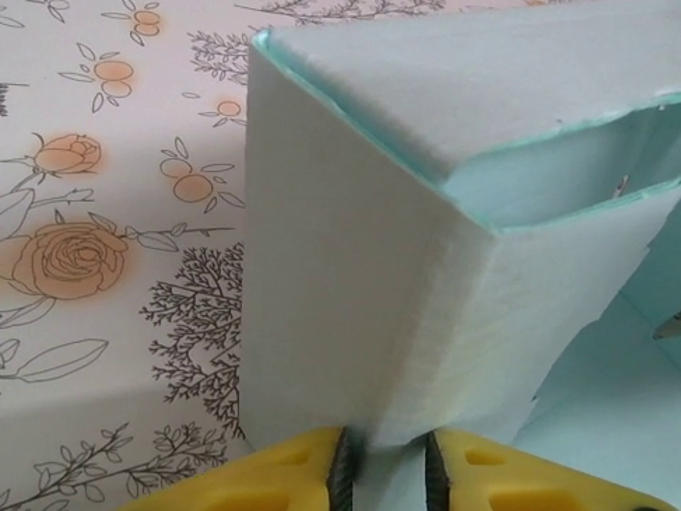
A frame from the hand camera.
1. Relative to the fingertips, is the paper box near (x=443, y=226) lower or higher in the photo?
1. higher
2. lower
1
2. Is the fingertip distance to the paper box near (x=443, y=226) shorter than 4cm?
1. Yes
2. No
2
